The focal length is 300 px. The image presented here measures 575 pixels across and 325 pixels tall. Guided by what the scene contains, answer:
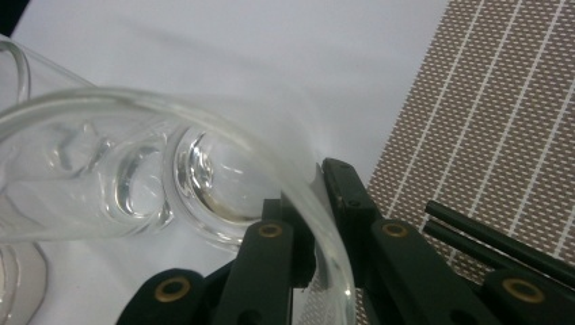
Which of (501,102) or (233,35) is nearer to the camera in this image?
(501,102)

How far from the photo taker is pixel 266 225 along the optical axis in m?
0.07

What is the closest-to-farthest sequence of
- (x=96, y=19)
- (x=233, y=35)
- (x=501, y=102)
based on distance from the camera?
1. (x=501, y=102)
2. (x=233, y=35)
3. (x=96, y=19)

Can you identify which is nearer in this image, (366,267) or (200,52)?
(366,267)

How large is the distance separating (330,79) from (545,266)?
107mm

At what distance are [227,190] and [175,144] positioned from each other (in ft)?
0.11

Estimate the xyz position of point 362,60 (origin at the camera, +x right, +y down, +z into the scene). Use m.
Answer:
(0.036, -0.049, 0.139)

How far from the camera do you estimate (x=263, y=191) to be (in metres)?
0.12

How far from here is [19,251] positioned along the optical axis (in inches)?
7.30

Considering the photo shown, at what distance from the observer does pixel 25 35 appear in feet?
0.99

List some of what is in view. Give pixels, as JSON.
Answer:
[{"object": "glass wall", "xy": [202, 132]}]

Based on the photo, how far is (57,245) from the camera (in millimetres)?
201

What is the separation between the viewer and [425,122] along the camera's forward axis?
0.12 m

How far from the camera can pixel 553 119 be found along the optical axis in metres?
0.10

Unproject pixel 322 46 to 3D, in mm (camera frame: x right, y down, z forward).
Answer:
(18, -59, 150)

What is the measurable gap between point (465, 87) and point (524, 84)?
19 millimetres

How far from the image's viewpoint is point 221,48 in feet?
0.59

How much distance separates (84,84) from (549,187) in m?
0.29
